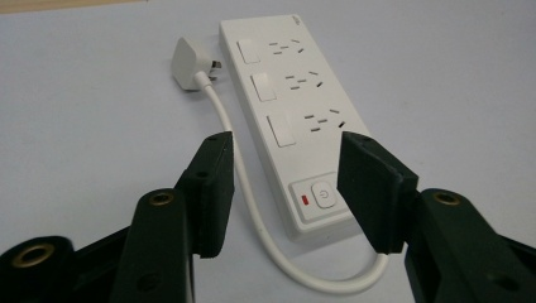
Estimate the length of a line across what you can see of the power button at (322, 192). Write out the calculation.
Real size: about 1.9 cm
Endpoints: (317, 181), (330, 206)
Size in pixels = sqrt((330 - 317)^2 + (206 - 181)^2) = 28 px
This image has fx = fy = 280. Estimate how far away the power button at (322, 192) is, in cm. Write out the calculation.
Depth = focal length * real size / size in pixels = 280 * 1.9 / 28 = 19.0 cm
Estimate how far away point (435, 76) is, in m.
0.308
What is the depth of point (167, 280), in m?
0.051
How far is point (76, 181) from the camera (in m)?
0.196
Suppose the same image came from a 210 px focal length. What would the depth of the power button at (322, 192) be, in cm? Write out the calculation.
Depth = focal length * real size / size in pixels = 210 * 1.9 / 28 = 14.2 cm
